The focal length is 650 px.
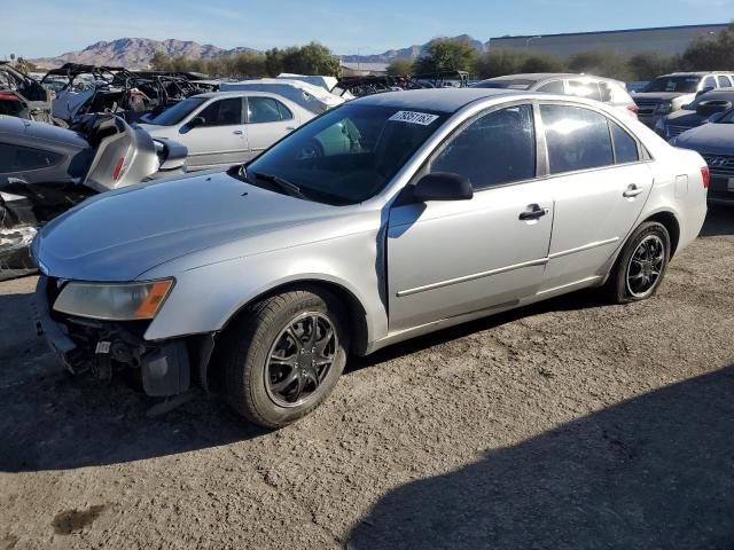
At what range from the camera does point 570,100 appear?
4.45 meters

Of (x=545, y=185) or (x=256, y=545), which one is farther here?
(x=545, y=185)

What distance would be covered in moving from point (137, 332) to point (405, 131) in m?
1.95

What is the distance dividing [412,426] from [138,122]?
982 cm

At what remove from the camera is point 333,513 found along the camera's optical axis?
273 centimetres

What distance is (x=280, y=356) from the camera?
321 centimetres

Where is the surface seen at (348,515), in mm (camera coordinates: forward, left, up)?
(2723, 79, -1002)

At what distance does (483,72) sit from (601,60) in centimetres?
1032

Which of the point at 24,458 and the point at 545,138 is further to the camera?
the point at 545,138

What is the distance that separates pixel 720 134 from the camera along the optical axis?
8.34m

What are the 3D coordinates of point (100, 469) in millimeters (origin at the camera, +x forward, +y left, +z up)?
(3014, 1230, -897)

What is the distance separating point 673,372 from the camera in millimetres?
3980

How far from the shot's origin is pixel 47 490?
9.38 ft

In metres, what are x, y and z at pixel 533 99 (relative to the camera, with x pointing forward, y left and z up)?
(4.23, -1.08, 1.14)

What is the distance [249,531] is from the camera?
2621 millimetres

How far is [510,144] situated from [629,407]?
1.70 m

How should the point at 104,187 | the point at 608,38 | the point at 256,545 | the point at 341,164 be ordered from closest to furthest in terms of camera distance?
the point at 256,545 < the point at 341,164 < the point at 104,187 < the point at 608,38

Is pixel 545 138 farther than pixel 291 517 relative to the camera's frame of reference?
Yes

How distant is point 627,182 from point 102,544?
12.8 feet

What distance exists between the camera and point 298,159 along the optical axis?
4160mm

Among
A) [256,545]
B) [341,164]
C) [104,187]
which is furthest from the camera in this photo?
[104,187]

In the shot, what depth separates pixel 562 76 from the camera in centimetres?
1178

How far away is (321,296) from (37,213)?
348 cm
